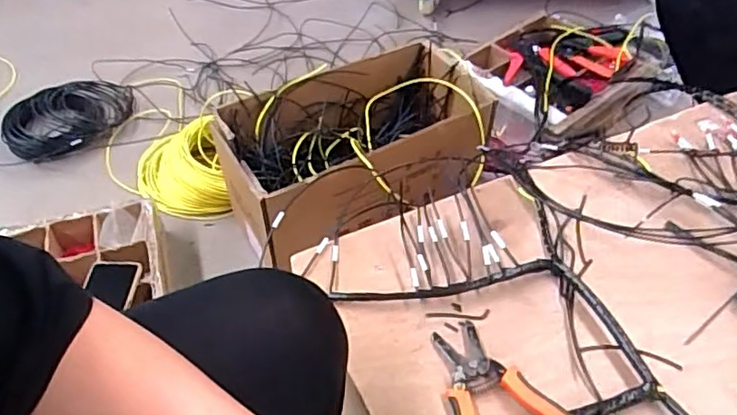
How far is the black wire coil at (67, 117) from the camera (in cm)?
126.4
